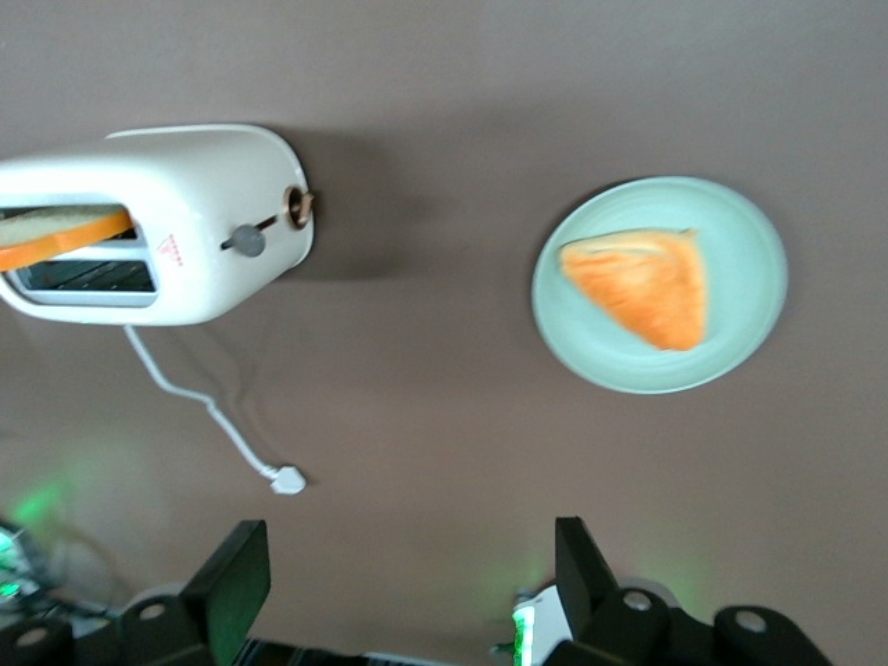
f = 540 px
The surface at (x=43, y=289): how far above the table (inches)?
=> 6.0
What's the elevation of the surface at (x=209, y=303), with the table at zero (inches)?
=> 6.1
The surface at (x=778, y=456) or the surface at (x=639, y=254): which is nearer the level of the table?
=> surface at (x=778, y=456)
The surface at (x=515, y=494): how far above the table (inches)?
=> 0.0
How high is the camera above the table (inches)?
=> 18.4
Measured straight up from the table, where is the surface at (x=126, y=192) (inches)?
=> 6.4
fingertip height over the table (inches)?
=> 14.2
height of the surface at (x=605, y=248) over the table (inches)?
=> 0.9
